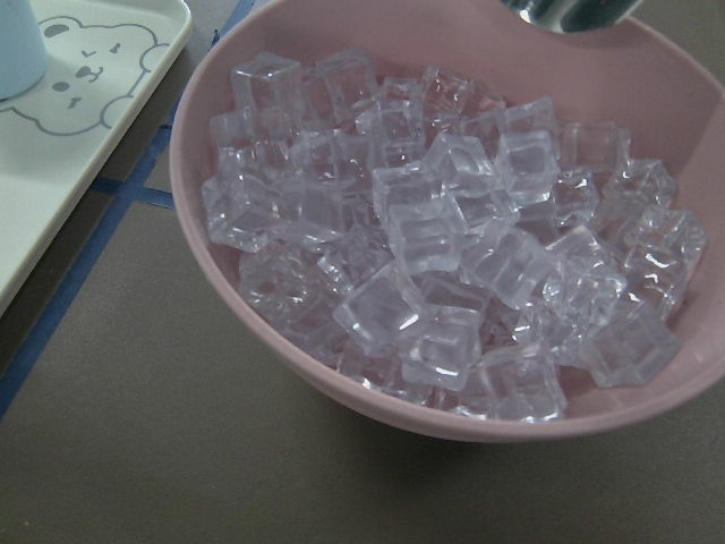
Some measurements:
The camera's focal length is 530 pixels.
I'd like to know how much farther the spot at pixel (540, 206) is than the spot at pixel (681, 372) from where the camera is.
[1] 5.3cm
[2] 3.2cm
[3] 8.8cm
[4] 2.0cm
[1]
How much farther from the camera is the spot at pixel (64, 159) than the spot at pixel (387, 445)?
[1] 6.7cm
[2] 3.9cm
[1]
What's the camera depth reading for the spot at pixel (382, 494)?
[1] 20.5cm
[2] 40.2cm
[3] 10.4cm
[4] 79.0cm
[1]
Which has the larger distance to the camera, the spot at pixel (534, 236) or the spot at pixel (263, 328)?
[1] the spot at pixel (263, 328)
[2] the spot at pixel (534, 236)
[2]
